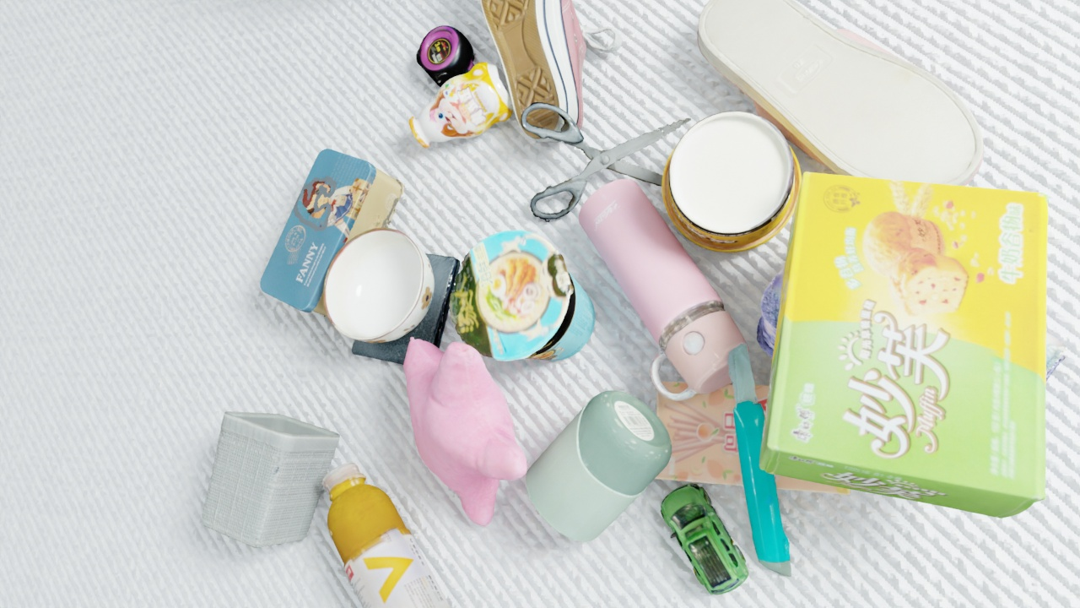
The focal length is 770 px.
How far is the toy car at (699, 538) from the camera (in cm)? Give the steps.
Edge pixels: (675, 489), (733, 589)
Real size parallel to the image plane ~ 9.6 cm
Size in pixels = sqrt((733 - 675)**2 + (589 - 489)**2) = 116 px
Depth = focal length * real size / size in pixels = 770 * 9.6 / 116 = 63.7 cm
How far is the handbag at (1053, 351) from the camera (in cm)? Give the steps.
Edge pixels: (761, 302), (1052, 374)
Real size parallel to the image plane ~ 23.0 cm
Size in pixels = sqrt((1052 - 761)**2 + (374 - 302)**2) = 300 px
Depth = focal length * real size / size in pixels = 770 * 23.0 / 300 = 59.0 cm
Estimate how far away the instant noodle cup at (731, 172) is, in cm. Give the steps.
Edge pixels: (732, 111), (732, 252)
Real size parallel to the image plane ~ 11.6 cm
Size in pixels = 252 - 111 = 141 px
Depth = focal length * real size / size in pixels = 770 * 11.6 / 141 = 63.3 cm
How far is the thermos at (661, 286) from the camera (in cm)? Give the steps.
Edge pixels: (601, 186), (731, 384)
Real size parallel to the image plane ~ 20.6 cm
Size in pixels = sqrt((731 - 601)**2 + (384 - 186)**2) = 237 px
Depth = focal length * real size / size in pixels = 770 * 20.6 / 237 = 66.9 cm
